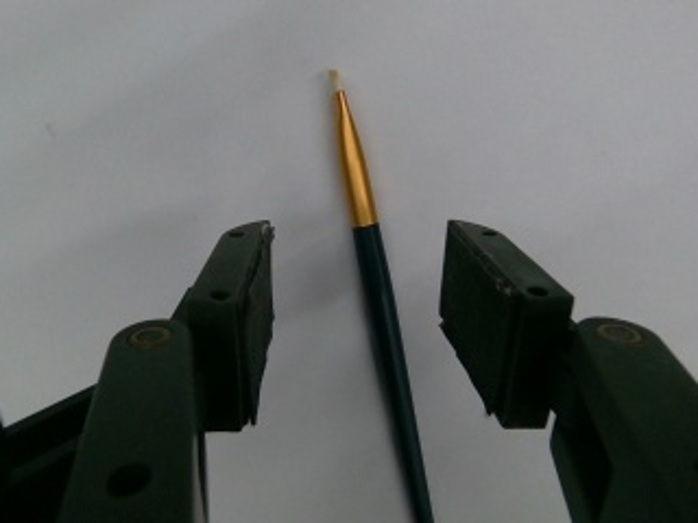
The depth of the spot at pixel <664, 297> is 145 millimeters.
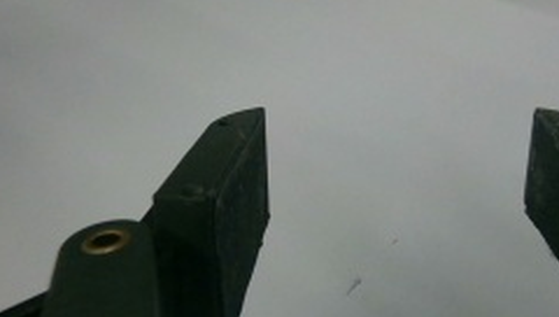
The depth of the spot at pixel <341, 101> is 198 millimeters.
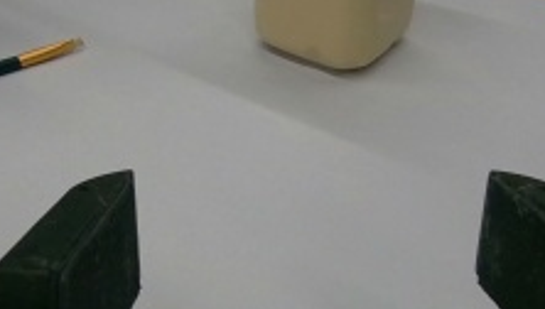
The depth of the spot at pixel <438, 141> is 273 millimeters.
